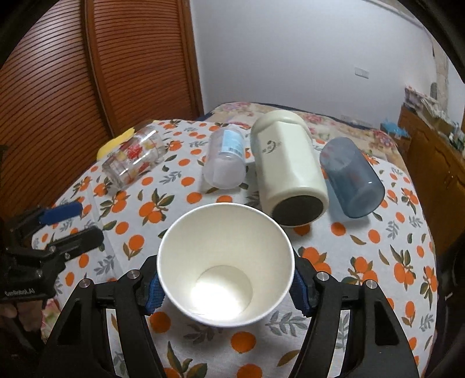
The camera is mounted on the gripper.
Query: Estimate the camera-relative 3D coordinates of the cream mug. Units: cm. Axes: x right, y up, z backward.
Result: (5.4, 2.2, -15.8)
Query: Output the position of the blue tumbler relative to the camera: x, y, z in cm, axes x right, y up, z backward.
Result: (14.3, 1.8, -17.3)
